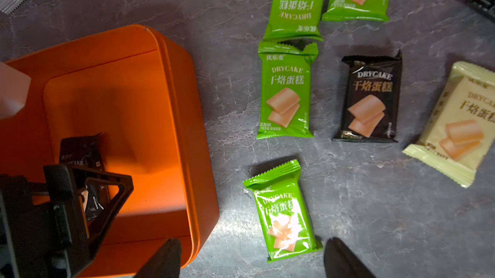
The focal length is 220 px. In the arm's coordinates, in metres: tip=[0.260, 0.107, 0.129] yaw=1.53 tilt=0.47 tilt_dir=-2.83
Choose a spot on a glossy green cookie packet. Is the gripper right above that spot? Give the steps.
Glossy green cookie packet: pixel (281, 211)
Going straight down, the gripper lands at: (270, 185)
Error right in the image ≈ 0.011 m
Error up in the image ≈ -0.023 m
Image right, in the arm's axes = (cos(yaw), sin(yaw)) = (cos(1.53), sin(1.53)) = (0.041, 0.999)
Image up, in the arm's axes = (-sin(yaw), cos(yaw)) = (-0.999, 0.041)
Move = error right × image right + error up × image up = 0.011 × (0.041, 0.999) + (-0.023) × (-0.999, 0.041) = (0.023, 0.010) m
Goal = tip + move = (0.260, 0.107) + (0.023, 0.010) = (0.283, 0.117) m
Distance to move = √(0.023² + 0.010²) = 0.025 m
Lined up (within 0.02 m)? 0.025 ≥ 0.02, so no
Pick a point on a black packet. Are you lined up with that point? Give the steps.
Black packet: pixel (369, 97)
Going straight down, the gripper lands at: (270, 185)
Error right in the image ≈ 0.083 m
Error up in the image ≈ 0.073 m
Image right, in the arm's axes = (cos(yaw), sin(yaw)) = (cos(1.53), sin(1.53)) = (0.041, 0.999)
Image up, in the arm's axes = (-sin(yaw), cos(yaw)) = (-0.999, 0.041)
Move = error right × image right + error up × image up = 0.083 × (0.041, 0.999) + 0.073 × (-0.999, 0.041) = (-0.070, 0.086) m
Goal = tip + move = (0.260, 0.107) + (-0.070, 0.086) = (0.190, 0.193) m
Distance to move = √((-0.070)² + 0.086²) = 0.111 m
Lined up (within 0.02 m)? 0.111 ≥ 0.02, so no
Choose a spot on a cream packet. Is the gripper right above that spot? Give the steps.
Cream packet: pixel (469, 121)
Going straight down, the gripper lands at: (270, 185)
Error right in the image ≈ 0.158 m
Error up in the image ≈ 0.055 m
Image right, in the arm's axes = (cos(yaw), sin(yaw)) = (cos(1.53), sin(1.53)) = (0.041, 0.999)
Image up, in the arm's axes = (-sin(yaw), cos(yaw)) = (-0.999, 0.041)
Move = error right × image right + error up × image up = 0.158 × (0.041, 0.999) + 0.055 × (-0.999, 0.041) = (-0.048, 0.160) m
Goal = tip + move = (0.260, 0.107) + (-0.048, 0.160) = (0.212, 0.267) m
Distance to move = √((-0.048)² + 0.160²) = 0.167 m
Lined up (within 0.02 m)? 0.167 ≥ 0.02, so no
